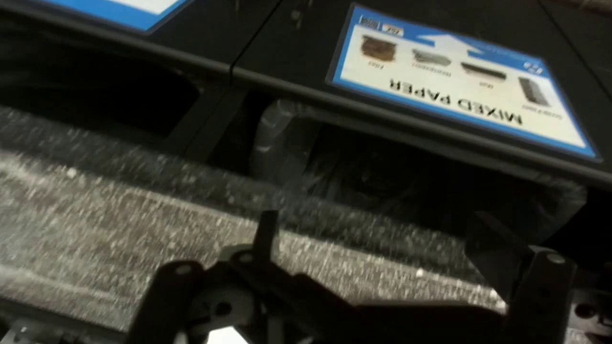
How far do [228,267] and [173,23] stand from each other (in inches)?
13.67

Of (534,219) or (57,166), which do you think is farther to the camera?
(534,219)

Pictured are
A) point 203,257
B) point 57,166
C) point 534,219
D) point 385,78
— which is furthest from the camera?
point 534,219

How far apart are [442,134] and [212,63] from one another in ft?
0.78

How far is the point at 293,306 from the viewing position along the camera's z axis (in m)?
0.09

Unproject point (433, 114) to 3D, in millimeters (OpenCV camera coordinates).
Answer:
(128, -60, 354)

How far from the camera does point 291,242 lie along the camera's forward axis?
21.3 cm

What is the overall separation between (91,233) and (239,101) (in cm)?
17.0

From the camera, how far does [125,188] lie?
209 mm

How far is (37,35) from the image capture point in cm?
38.7

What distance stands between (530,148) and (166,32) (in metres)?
0.39

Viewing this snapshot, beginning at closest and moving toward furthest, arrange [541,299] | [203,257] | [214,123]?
[541,299]
[203,257]
[214,123]

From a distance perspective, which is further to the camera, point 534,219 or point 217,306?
point 534,219

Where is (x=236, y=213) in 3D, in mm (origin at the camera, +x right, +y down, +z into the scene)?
(-42, 24, 210)

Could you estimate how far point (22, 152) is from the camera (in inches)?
8.19

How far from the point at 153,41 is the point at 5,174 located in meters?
0.19

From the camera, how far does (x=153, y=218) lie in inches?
8.82

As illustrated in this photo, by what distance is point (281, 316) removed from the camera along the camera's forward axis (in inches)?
3.44

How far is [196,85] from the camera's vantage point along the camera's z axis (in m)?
0.36

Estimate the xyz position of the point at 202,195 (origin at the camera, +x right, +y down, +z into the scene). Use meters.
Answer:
(-0.064, 0.013, 0.213)

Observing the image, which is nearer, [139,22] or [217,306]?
[217,306]

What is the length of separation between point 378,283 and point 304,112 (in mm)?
210

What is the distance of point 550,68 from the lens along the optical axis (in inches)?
19.47
